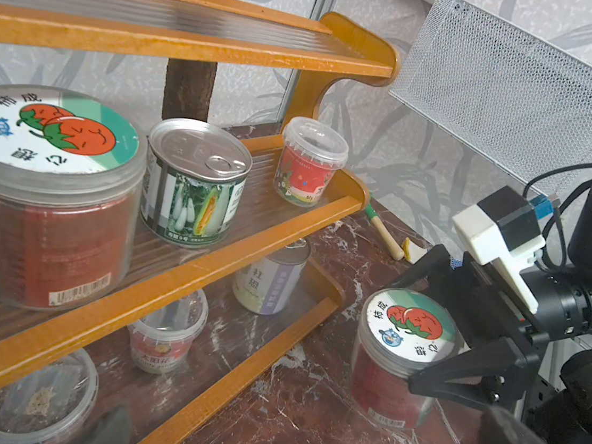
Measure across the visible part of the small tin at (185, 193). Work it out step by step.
Actual span ≈ 9.3 cm
Edges: (170, 241), (208, 124)
Span in pixels = √((208 − 170)² + (241 − 124)²) = 123 px
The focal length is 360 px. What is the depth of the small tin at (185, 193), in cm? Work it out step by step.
Distance from the camera = focal length × actual span ÷ span in pixels = 360 × 9.3 ÷ 123 = 27.2 cm
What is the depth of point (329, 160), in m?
0.340
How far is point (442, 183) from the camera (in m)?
0.797
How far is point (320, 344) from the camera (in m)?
0.456
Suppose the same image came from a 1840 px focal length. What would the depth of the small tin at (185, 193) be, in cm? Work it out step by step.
Distance from the camera = focal length × actual span ÷ span in pixels = 1840 × 9.3 ÷ 123 = 139.1 cm
